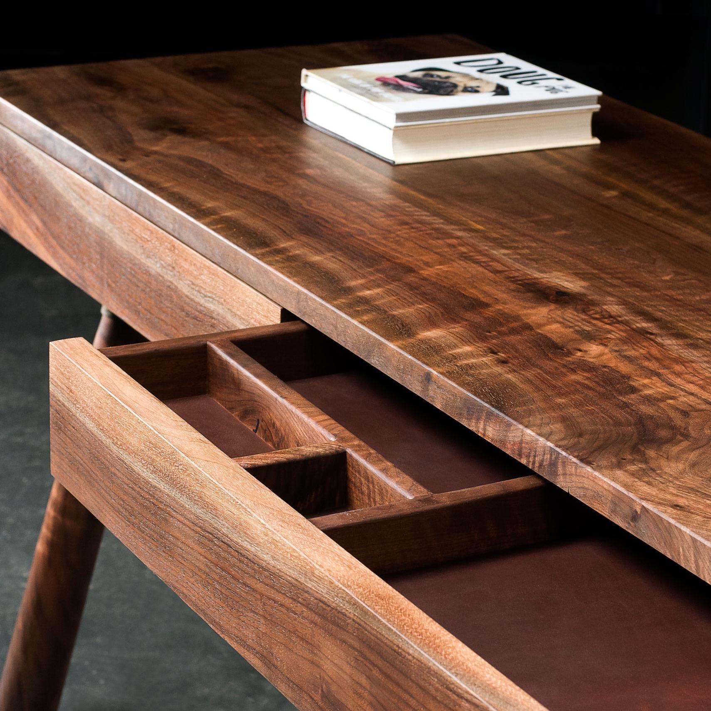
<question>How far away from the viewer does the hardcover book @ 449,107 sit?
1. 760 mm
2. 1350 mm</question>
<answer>2</answer>
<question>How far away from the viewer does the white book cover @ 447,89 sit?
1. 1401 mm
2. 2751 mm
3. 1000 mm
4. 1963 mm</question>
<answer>1</answer>
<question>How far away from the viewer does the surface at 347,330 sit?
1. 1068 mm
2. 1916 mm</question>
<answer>1</answer>
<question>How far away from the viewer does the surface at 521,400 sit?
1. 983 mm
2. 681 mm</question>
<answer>1</answer>
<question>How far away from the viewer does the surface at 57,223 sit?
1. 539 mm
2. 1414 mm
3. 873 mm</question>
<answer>2</answer>
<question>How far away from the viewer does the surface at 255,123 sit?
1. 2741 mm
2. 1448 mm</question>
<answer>2</answer>
